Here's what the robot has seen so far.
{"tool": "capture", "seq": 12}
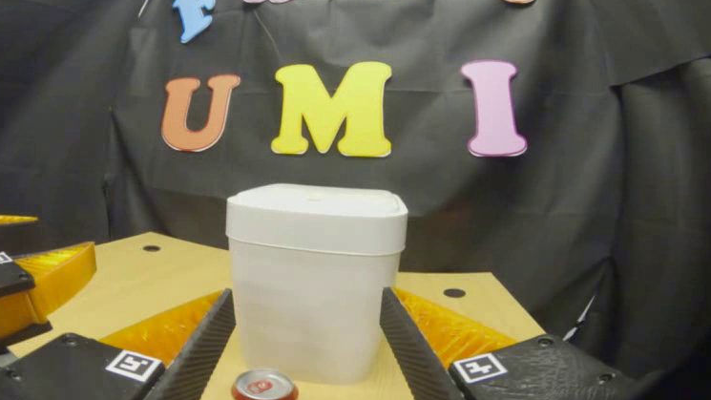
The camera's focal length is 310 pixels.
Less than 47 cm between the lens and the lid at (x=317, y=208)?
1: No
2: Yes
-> 2
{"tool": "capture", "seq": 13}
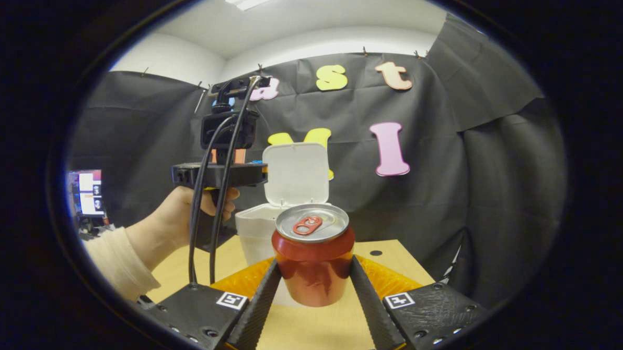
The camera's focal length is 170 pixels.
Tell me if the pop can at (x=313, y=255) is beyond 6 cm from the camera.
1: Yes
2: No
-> 1
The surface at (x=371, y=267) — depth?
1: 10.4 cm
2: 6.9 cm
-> 1
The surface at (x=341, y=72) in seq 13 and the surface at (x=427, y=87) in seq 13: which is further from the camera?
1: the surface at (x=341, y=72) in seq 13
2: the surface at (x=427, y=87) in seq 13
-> 1
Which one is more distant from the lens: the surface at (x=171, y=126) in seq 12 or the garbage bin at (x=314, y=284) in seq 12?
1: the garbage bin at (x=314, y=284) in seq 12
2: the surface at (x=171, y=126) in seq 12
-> 2
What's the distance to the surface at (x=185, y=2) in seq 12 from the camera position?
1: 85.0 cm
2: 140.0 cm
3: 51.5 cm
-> 1
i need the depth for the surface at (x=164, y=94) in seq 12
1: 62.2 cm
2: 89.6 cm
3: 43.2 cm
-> 2
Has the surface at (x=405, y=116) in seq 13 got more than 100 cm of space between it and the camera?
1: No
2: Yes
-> 1
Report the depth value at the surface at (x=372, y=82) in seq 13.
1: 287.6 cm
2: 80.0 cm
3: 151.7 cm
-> 2
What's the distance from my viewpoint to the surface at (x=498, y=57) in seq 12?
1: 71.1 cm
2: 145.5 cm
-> 1
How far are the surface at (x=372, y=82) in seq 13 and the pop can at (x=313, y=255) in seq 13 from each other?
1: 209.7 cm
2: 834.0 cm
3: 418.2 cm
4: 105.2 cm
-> 4
